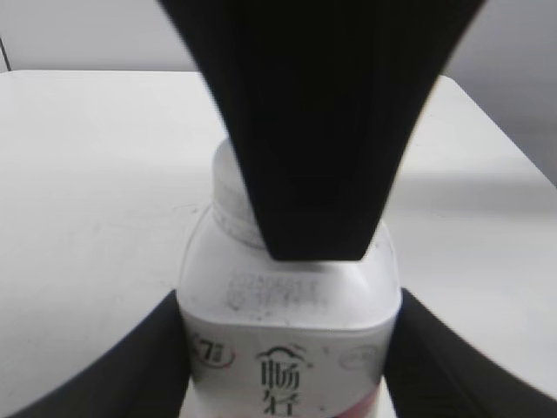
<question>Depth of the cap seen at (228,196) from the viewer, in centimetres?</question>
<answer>roughly 9.7 centimetres</answer>
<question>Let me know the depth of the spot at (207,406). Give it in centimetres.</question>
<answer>roughly 11.3 centimetres</answer>
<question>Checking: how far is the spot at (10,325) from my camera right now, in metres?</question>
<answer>roughly 0.219 metres</answer>
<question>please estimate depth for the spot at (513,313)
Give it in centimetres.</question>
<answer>roughly 22.3 centimetres</answer>
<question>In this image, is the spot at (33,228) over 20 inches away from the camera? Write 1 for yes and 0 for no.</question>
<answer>0</answer>
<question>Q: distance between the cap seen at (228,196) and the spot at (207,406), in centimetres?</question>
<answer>roughly 5.8 centimetres</answer>
